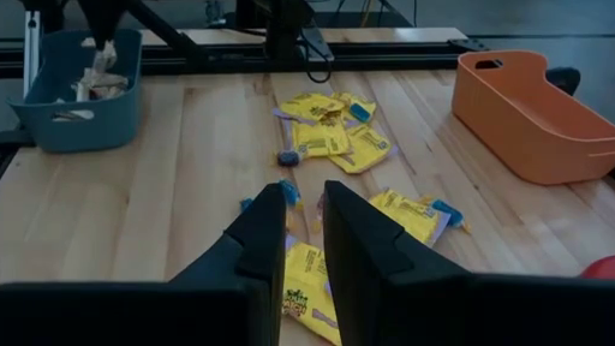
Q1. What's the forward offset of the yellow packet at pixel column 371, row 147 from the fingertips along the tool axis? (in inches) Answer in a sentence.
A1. Only counting the approach direction, the yellow packet at pixel column 371, row 147 is forward of the fingertip plane by 13.9 inches.

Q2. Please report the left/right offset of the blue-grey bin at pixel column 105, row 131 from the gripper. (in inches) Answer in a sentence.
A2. Laterally, the blue-grey bin lies away from the gripper tips by 7.5 inches to the left.

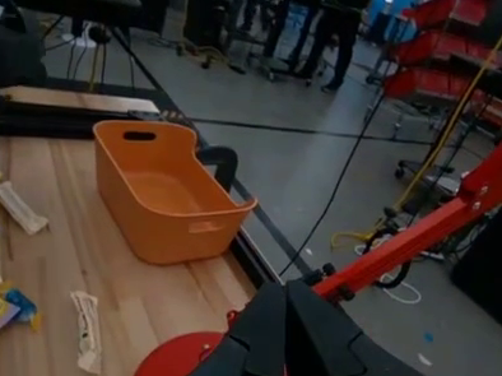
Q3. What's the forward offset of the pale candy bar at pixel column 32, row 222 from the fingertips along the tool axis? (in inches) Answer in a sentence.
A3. Only counting the approach direction, the pale candy bar at pixel column 32, row 222 is forward of the fingertip plane by 12.8 inches.

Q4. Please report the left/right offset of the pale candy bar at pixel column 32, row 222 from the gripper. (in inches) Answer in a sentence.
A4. Laterally, the pale candy bar at pixel column 32, row 222 lies away from the gripper tips by 9.0 inches to the left.

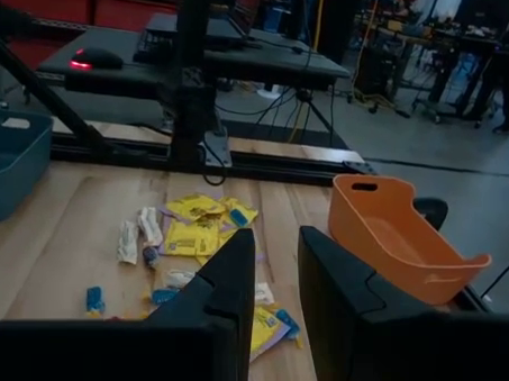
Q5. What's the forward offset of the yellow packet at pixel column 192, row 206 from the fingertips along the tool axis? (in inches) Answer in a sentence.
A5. Only counting the approach direction, the yellow packet at pixel column 192, row 206 is forward of the fingertip plane by 15.6 inches.

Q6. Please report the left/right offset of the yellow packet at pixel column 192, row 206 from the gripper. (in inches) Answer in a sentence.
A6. Laterally, the yellow packet at pixel column 192, row 206 lies away from the gripper tips by 2.8 inches to the left.

